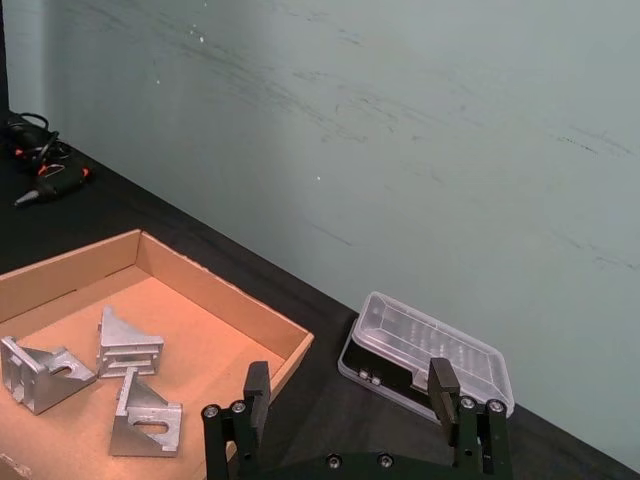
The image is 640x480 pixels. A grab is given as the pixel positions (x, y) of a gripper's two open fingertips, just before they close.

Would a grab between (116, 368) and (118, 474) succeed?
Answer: No

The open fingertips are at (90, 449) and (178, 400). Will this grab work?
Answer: Yes

